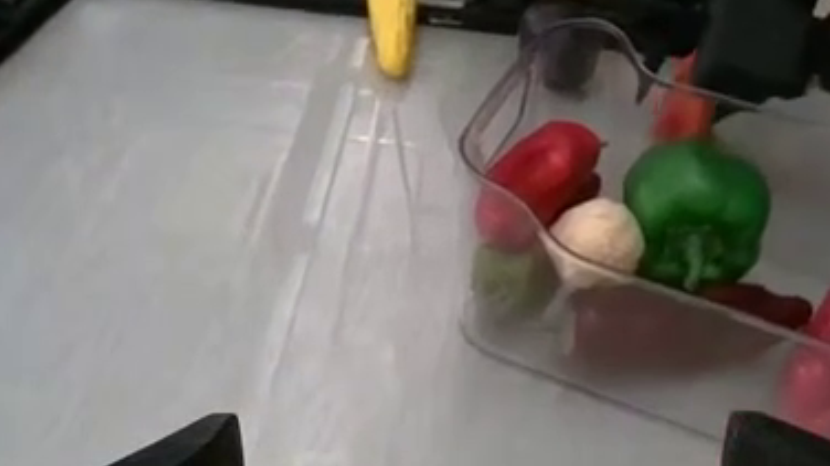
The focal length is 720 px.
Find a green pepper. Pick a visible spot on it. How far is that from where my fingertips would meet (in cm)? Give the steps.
Where the fingertips would meet: at (483, 450), depth ≈ 11.0 cm
Green pepper: at (698, 188), depth ≈ 33.4 cm
Forward = object depth - fingertip depth = 33.4 - 11.0 = 22.4 cm
Right of the fingertips ≈ 12.2 cm
Down from the fingertips ≈ -8.3 cm
Distance = sqrt(forward^2 + right^2 + down^2) = sqrt(22.4^2 + 12.2^2 + (-8.3)^2) = 26.8 cm
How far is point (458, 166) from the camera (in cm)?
46.8
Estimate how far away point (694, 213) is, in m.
0.335
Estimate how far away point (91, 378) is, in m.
0.336
